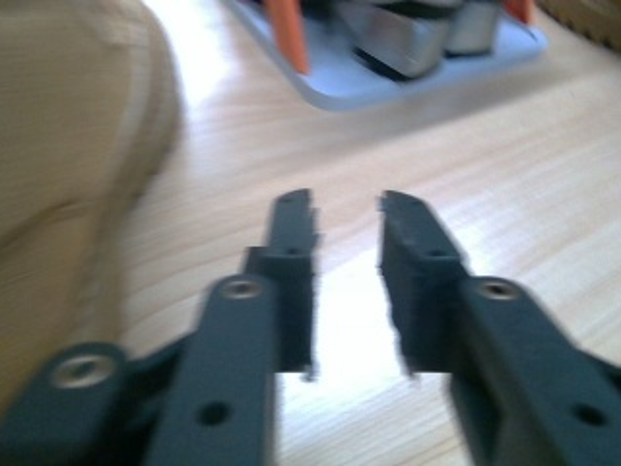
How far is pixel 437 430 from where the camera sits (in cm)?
16.8

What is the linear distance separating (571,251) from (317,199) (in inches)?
5.79

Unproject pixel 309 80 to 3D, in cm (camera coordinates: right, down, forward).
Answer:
(-0.1, -10.2, 28.1)

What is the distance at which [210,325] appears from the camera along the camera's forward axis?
67mm

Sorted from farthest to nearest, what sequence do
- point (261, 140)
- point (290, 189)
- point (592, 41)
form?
point (592, 41) → point (261, 140) → point (290, 189)

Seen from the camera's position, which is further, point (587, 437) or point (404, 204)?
point (404, 204)

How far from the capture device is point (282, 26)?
278 mm

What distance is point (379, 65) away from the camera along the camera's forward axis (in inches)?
11.53

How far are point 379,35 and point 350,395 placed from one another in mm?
230

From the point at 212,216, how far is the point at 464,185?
15.1 cm

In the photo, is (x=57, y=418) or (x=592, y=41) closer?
(x=57, y=418)

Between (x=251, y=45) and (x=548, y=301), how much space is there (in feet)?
0.87

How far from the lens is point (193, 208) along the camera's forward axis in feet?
0.72

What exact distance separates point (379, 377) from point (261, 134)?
15.8 centimetres

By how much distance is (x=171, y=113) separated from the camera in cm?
23.9

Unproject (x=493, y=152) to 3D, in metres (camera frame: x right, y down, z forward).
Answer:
(0.123, -0.054, 0.278)

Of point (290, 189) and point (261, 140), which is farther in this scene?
point (261, 140)

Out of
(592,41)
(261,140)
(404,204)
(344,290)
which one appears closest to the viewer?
(404,204)

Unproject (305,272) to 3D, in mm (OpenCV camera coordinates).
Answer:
(-1, 8, 83)

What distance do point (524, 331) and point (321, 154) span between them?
0.670 ft

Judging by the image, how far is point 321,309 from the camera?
0.19 meters

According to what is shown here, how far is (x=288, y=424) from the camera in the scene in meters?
0.16

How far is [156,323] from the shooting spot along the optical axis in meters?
0.18
